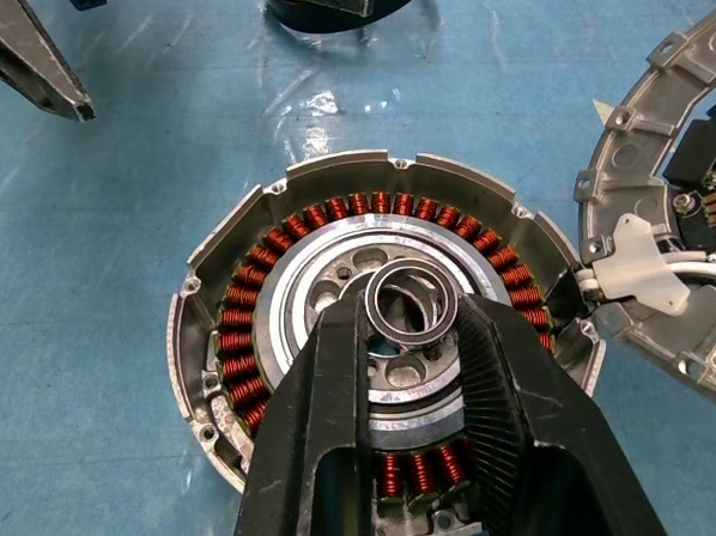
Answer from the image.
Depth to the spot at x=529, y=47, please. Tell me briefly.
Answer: 21.4 centimeters, roughly.
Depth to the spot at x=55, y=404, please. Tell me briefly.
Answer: 12.3 centimeters, roughly.
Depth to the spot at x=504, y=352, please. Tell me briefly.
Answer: 7.5 centimeters, roughly.
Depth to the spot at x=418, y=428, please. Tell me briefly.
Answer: 9.2 centimeters, roughly.
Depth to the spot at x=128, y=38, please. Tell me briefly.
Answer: 21.5 centimeters, roughly.
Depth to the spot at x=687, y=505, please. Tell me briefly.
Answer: 11.3 centimeters, roughly.
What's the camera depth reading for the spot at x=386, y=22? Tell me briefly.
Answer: Close to 22.3 centimeters.
